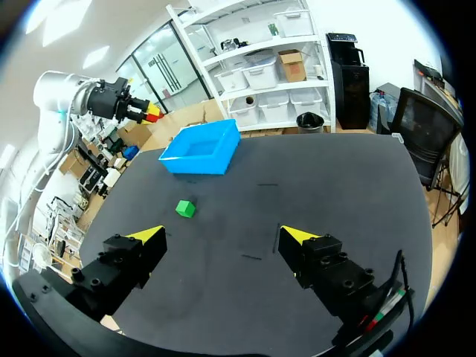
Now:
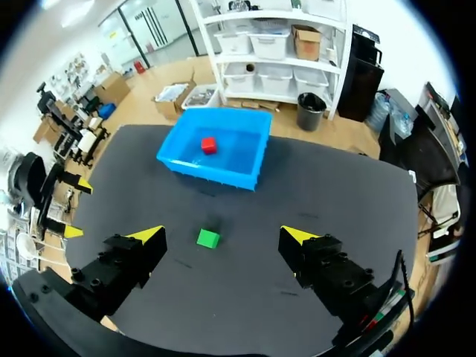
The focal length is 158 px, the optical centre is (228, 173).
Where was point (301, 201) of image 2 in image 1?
[262, 174]
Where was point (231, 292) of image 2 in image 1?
[198, 253]
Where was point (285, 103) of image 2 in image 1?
[288, 128]
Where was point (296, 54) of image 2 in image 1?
[286, 78]
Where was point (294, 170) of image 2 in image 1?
[258, 155]
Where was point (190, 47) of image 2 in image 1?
[202, 90]
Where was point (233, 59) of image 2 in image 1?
[234, 95]
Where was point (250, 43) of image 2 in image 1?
[244, 77]
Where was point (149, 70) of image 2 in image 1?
[167, 115]
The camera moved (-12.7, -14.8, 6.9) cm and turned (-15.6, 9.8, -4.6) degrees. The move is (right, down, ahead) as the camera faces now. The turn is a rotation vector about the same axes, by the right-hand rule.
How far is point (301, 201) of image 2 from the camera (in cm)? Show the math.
In image 1: (262, 174)
Lens distortion: too large to triangulate
Depth ≈ 29.0 cm
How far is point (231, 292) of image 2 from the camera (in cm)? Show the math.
In image 1: (198, 253)
Lens distortion: too large to triangulate
Depth ≈ 23.2 cm
